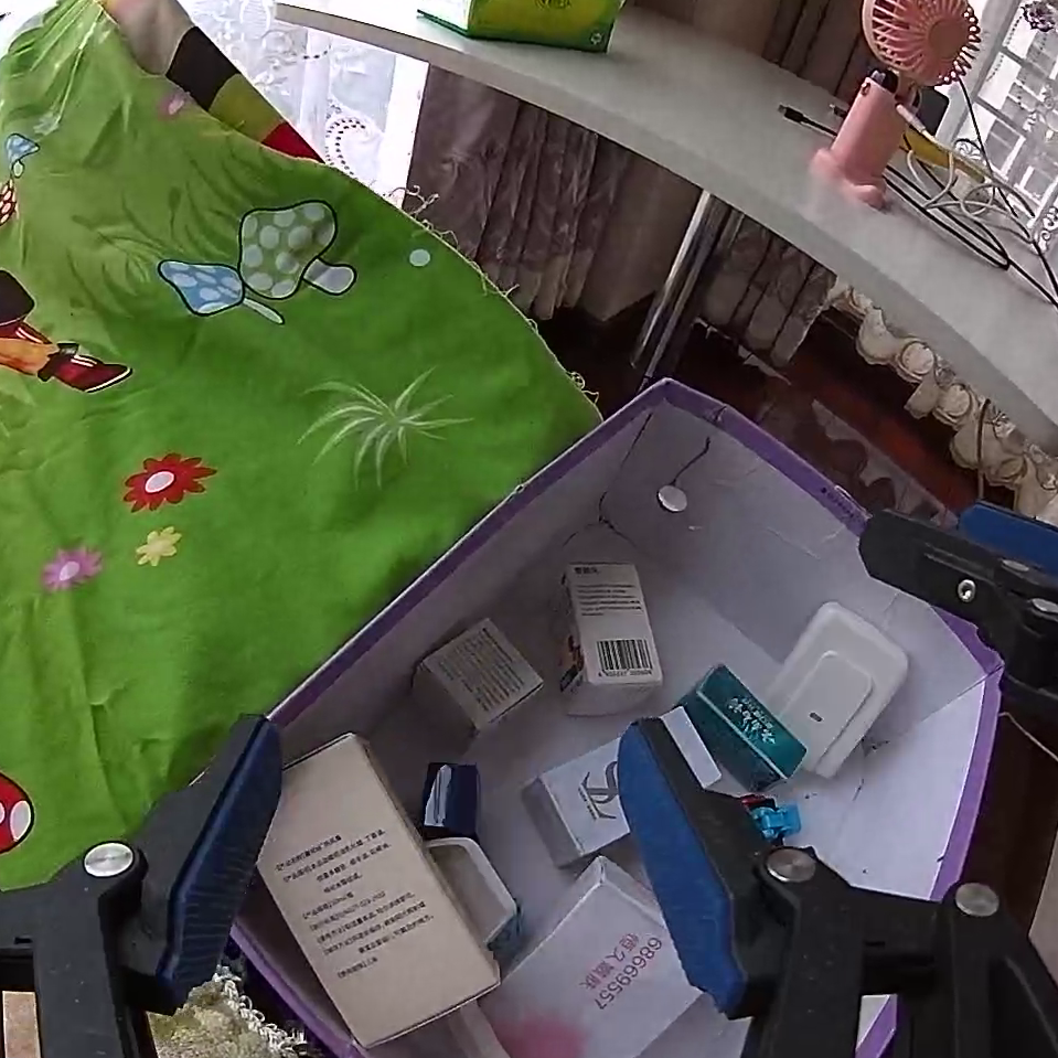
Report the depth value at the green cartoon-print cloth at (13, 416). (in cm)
about 26.0 centimeters

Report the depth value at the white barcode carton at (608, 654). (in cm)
about 31.1 centimeters

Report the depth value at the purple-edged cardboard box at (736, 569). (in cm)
about 36.3 centimeters

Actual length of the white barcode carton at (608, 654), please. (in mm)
about 74 millimeters

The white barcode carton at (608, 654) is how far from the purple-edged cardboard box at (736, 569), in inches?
about 4.3 inches

